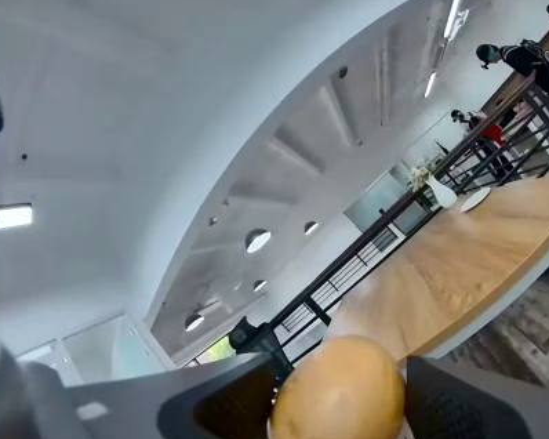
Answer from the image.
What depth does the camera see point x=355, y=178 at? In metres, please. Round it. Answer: 7.3m.
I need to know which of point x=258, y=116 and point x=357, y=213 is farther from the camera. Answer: Point x=357, y=213.
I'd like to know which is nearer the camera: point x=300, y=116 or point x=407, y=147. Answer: Point x=300, y=116.
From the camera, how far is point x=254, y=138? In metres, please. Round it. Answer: 1.8m.
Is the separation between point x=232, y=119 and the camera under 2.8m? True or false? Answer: True.
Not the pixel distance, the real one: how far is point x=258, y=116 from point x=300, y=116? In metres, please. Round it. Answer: 3.1m.
